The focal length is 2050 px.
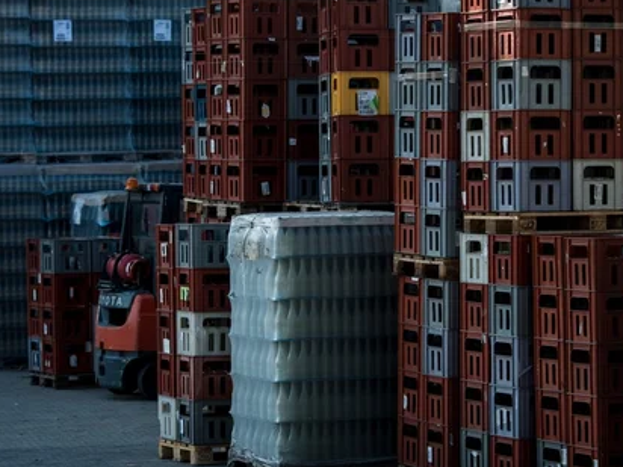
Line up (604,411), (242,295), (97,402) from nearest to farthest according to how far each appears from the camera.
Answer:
(604,411), (242,295), (97,402)

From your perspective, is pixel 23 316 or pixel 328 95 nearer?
pixel 328 95

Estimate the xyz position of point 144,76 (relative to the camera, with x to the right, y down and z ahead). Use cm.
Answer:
(-199, -187, 2436)

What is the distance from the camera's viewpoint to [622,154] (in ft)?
45.4

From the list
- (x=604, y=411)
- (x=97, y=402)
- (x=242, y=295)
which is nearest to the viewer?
(x=604, y=411)

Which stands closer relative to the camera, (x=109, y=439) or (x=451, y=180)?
(x=451, y=180)

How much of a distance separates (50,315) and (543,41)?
942 centimetres

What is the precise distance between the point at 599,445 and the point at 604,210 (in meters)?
1.84

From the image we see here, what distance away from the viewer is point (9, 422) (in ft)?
61.5

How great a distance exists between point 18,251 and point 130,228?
116 inches

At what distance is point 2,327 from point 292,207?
7261 millimetres

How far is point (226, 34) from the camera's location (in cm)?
1771

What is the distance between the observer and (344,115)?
16170 millimetres

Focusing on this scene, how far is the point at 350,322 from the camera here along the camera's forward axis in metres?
14.9

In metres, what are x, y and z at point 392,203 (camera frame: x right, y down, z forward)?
(0.64, -0.24, 16.24)

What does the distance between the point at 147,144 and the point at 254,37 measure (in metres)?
7.19

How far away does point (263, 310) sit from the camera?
48.7 ft

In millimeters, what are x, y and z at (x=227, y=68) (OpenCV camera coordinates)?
(-727, -1429, 17760)

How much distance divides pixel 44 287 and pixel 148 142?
3.32 m

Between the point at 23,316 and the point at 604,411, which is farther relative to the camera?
the point at 23,316

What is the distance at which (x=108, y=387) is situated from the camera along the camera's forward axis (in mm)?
20453

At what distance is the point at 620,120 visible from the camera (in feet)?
45.4

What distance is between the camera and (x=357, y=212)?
50.1 ft
